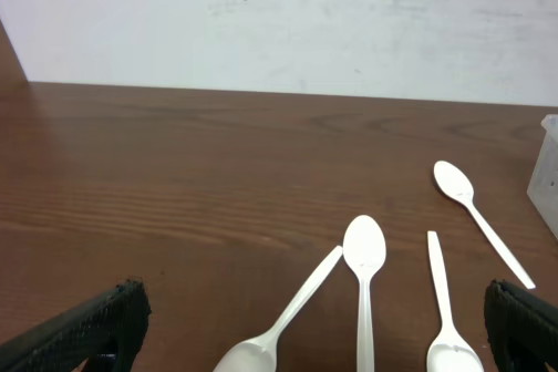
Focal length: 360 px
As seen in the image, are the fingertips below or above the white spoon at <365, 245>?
below
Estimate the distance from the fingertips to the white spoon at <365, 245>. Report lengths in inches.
roughly 9.1 inches
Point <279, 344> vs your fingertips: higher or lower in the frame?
lower
